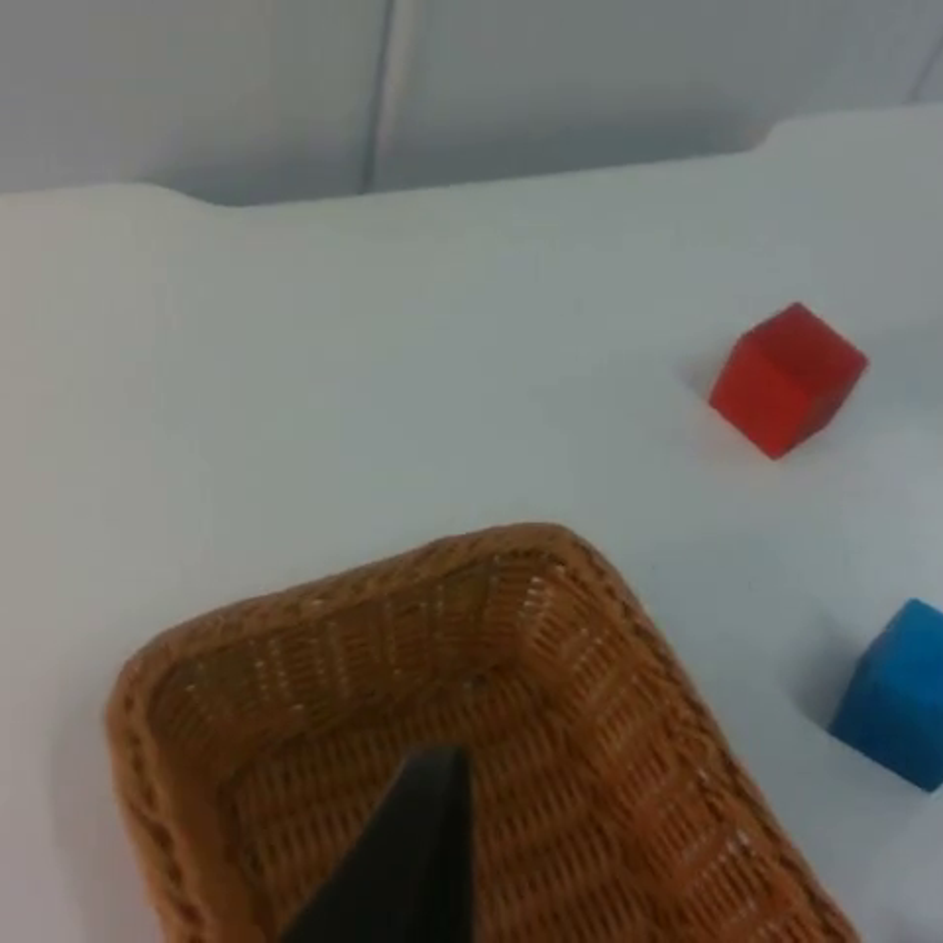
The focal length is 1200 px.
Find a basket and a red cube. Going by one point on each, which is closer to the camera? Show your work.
Basket: at (264, 725), depth ≈ 45.0 cm
Red cube: at (792, 368), depth ≈ 58.5 cm
Comparison: 45.0 < 58.5
Closer: basket
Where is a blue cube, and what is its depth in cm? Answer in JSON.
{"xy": [922, 702], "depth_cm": 48.1}
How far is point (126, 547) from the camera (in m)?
0.505
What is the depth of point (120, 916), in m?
0.414
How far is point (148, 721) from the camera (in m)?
0.395
